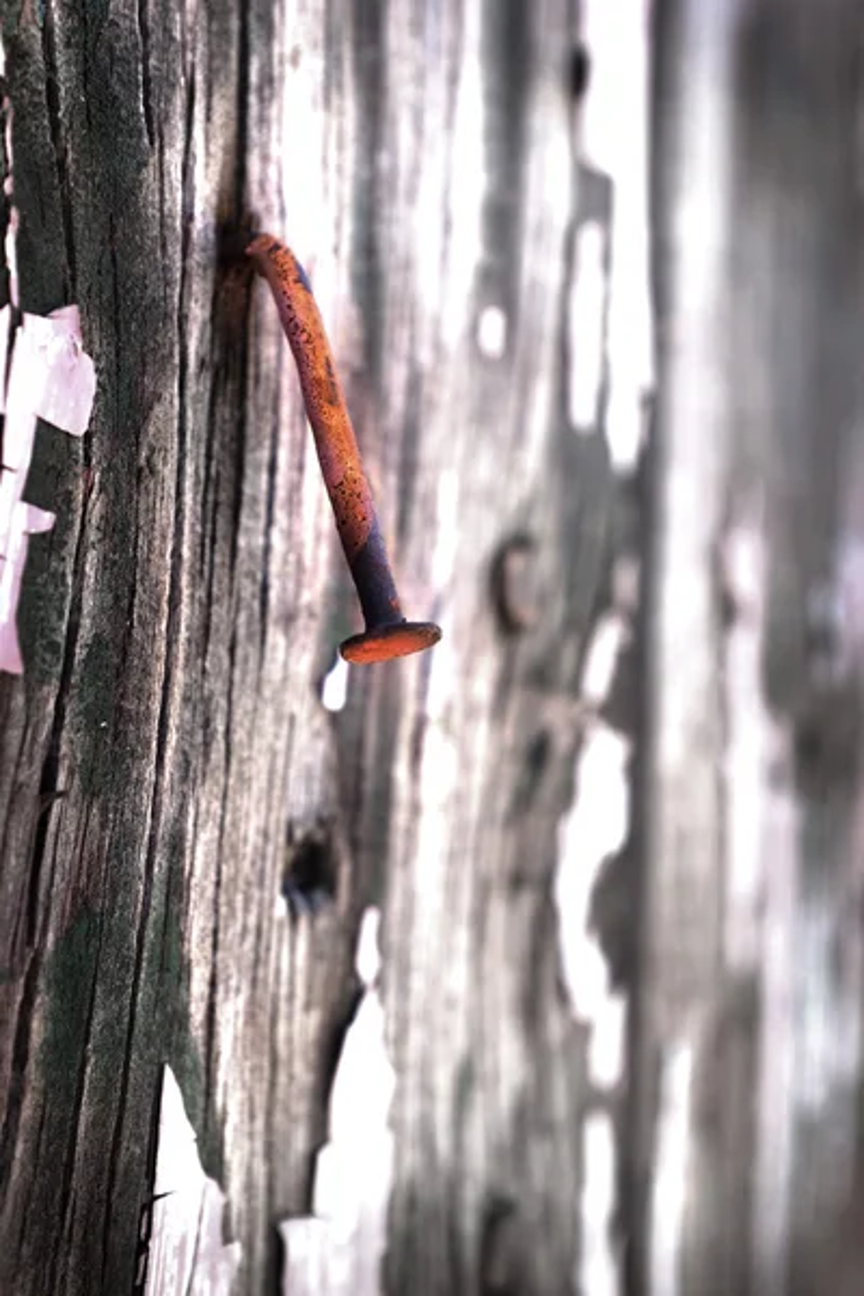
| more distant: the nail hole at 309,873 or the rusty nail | The nail hole. |
